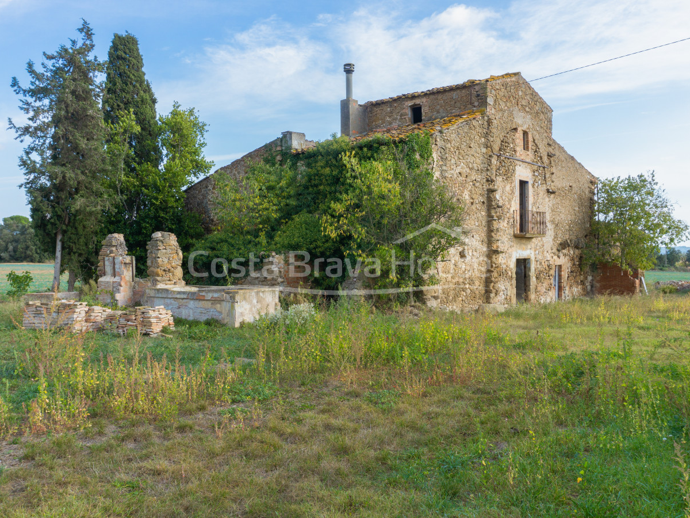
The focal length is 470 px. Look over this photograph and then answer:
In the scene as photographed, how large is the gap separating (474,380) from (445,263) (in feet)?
23.1

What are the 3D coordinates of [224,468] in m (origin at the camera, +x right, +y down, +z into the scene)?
(-0.94, 1.63, 3.66)

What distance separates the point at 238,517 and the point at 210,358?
3.84m

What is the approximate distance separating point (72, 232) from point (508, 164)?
49.3ft

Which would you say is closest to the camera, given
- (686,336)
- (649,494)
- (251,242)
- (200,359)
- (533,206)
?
(649,494)

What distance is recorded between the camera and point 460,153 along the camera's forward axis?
13454 mm

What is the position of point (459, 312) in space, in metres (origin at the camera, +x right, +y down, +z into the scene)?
(3.00, 1.41, 12.50)

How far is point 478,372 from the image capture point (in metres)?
6.22

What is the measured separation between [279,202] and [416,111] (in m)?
5.94

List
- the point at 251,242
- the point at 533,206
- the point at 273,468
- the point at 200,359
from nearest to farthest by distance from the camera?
the point at 273,468 < the point at 200,359 < the point at 251,242 < the point at 533,206

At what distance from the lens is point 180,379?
5524 mm

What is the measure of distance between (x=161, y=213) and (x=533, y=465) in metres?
16.3

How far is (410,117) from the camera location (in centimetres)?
1637

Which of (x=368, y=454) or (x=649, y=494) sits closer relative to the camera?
(x=649, y=494)

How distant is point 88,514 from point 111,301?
972 centimetres

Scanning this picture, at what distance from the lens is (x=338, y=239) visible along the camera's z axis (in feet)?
40.4

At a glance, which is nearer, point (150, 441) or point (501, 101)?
point (150, 441)

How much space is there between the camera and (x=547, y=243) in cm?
1751

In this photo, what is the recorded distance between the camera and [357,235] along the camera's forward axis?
1123 cm

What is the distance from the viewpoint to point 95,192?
16954 mm

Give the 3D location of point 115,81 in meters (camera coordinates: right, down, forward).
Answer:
(-9.17, -7.08, 18.80)

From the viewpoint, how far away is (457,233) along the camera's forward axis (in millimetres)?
12067
